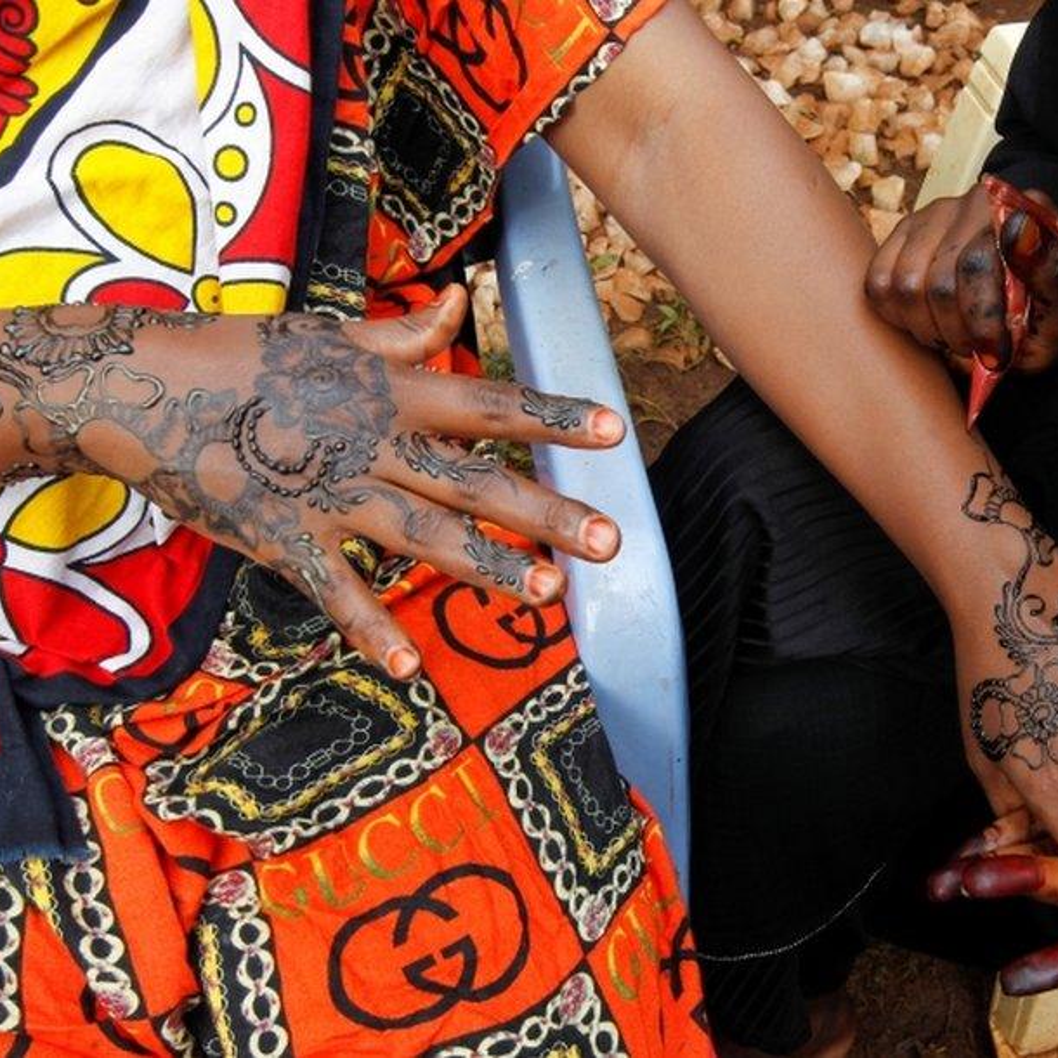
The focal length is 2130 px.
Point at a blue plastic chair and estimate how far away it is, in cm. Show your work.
Pixel: (607, 483)
Edges: (524, 150), (685, 873)
Size in pixels = sqrt((685 - 524)^2 + (873 - 150)^2) = 741 px
Actual size ≈ 27.0 cm
Depth = focal length * actual size / size in pixels = 2130 * 27.0 / 741 = 77.6 cm
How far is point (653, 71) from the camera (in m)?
0.786
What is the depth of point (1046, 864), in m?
0.712
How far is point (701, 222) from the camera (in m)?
0.795
